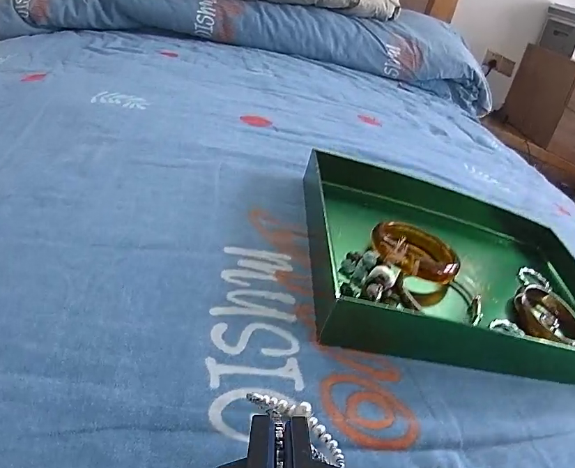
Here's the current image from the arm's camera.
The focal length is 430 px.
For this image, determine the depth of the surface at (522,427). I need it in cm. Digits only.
21.7

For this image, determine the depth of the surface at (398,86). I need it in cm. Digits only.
116.7

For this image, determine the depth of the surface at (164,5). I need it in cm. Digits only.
100.8

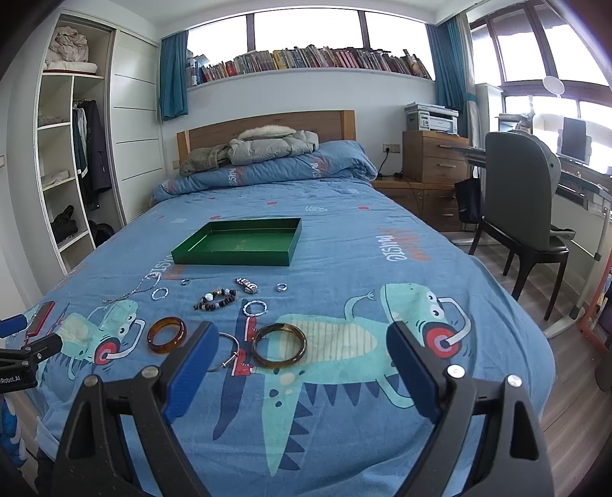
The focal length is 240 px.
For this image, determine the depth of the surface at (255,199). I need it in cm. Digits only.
108.7

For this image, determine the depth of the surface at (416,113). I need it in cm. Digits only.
147.5

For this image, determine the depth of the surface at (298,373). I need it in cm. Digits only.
26.5

